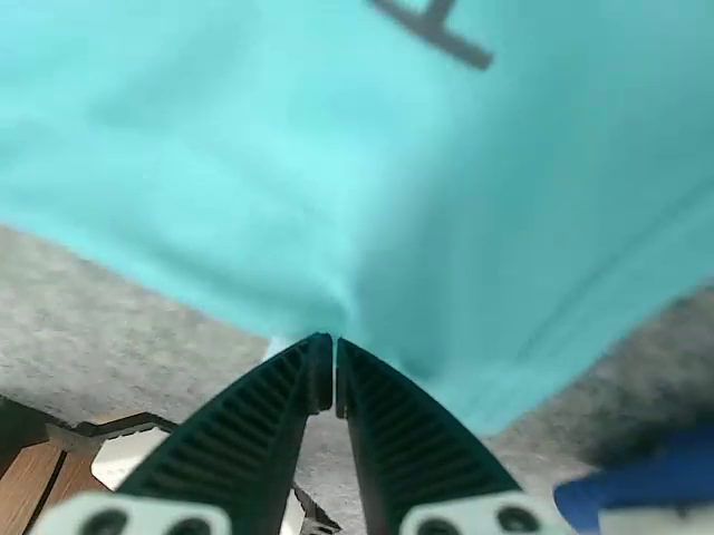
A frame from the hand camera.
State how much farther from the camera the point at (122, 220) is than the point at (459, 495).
0.057 meters
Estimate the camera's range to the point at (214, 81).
0.102 meters
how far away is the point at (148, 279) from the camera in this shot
0.153 meters
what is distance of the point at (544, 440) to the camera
0.172 meters
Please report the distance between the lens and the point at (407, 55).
0.088 meters
